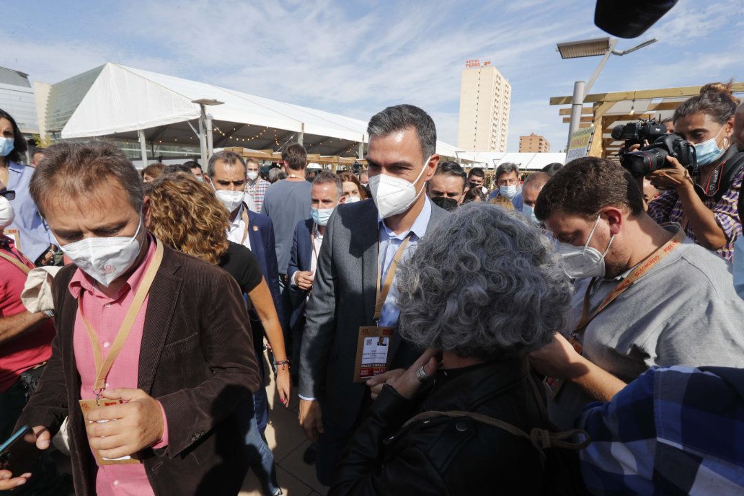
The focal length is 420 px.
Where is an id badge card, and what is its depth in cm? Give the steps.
Location: (102, 404)
Edge pixels: (94, 399), (118, 464)
Apparent span = sqrt((118 - 94)^2 + (464 - 399)^2) = 69 px
True span: about 12.2 cm
Depth = focal length * true span / apparent span = 420 * 12.2 / 69 = 74.3 cm
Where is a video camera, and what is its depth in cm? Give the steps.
Location: (659, 156)
Edge pixels: (620, 162), (694, 149)
Apparent span = sqrt((694 - 620)^2 + (162 - 149)^2) = 75 px
True span: about 21.8 cm
Depth = focal length * true span / apparent span = 420 * 21.8 / 75 = 122.1 cm
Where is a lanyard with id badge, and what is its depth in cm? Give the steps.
Location: (115, 351)
Edge pixels: (95, 458), (158, 242)
Apparent span = sqrt((158 - 95)^2 + (458 - 242)^2) = 225 px
True span: about 42.7 cm
Depth = focal length * true span / apparent span = 420 * 42.7 / 225 = 79.7 cm
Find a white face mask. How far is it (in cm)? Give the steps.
Location: (104, 255)
Edge pixels: (71, 260), (139, 251)
Apparent span = sqrt((139 - 71)^2 + (260 - 251)^2) = 69 px
True span: about 13.0 cm
Depth = focal length * true span / apparent span = 420 * 13.0 / 69 = 79.1 cm
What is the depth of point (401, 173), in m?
1.084
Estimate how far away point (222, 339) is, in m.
0.885
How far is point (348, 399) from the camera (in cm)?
104.6
